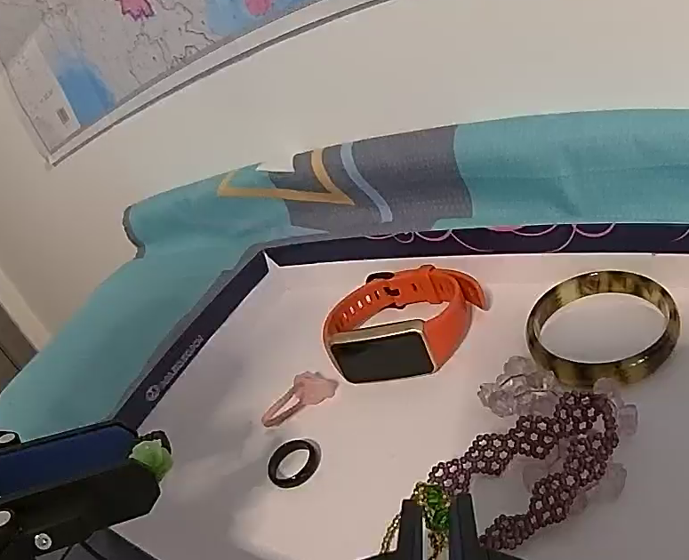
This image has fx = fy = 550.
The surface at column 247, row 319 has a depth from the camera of 31.2 centimetres.
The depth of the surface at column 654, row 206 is 26.2 centimetres.
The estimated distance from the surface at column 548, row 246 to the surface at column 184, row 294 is 29.0 centimetres.
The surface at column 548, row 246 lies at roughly 22.6 centimetres from the camera.
